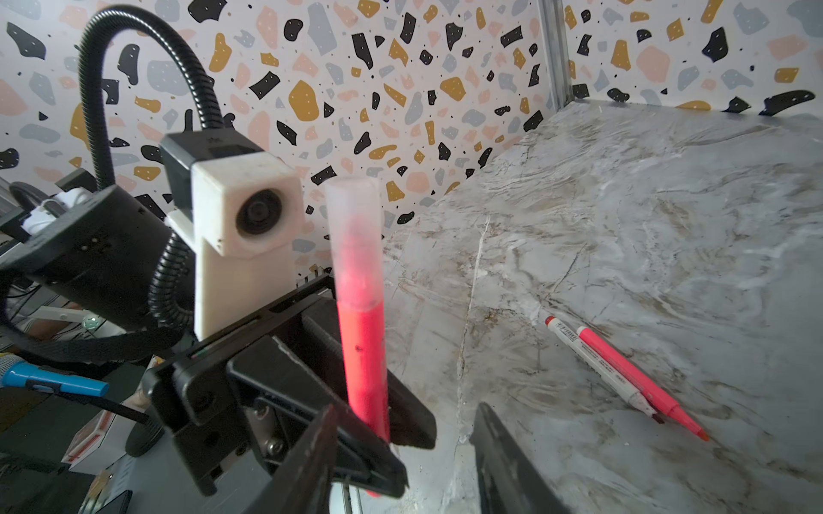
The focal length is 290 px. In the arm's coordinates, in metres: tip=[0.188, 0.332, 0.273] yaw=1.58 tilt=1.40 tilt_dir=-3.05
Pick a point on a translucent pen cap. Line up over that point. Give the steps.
Translucent pen cap: pixel (352, 193)
Spot straight below the gripper: below the image
Error right in the image ≈ 0.016 m
Error up in the image ≈ 0.026 m
Image right, in the arm's axes = (cos(yaw), sin(yaw)) = (cos(1.58), sin(1.58)) = (-0.009, 1.000)
Image up, in the arm's axes = (-sin(yaw), cos(yaw)) = (-1.000, -0.009)
Move = error right · image right + error up · image up = 0.016 · (-0.009, 1.000) + 0.026 · (-1.000, -0.009) = (-0.026, 0.016) m
Target = tip + move = (0.188, 0.332) + (-0.026, 0.016) = (0.162, 0.348) m
Distance to move = √((-0.026)² + 0.016²) = 0.031 m
Lined up already (within 0.02 m)? 0.031 ≥ 0.02, so no
